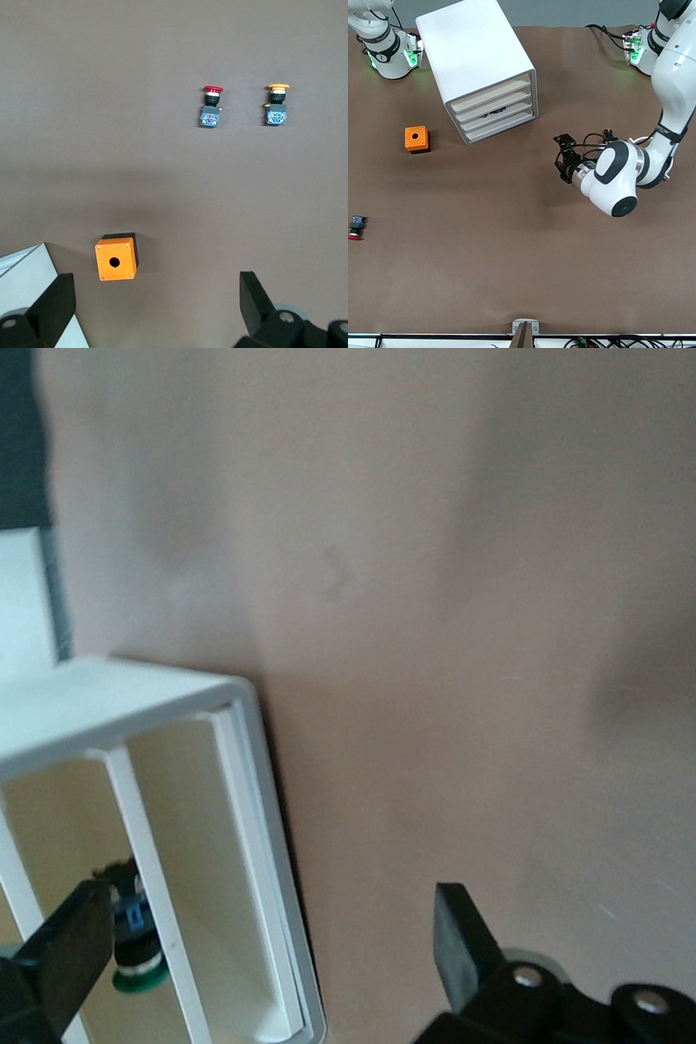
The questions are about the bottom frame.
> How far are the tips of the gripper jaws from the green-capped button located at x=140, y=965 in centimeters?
23.4
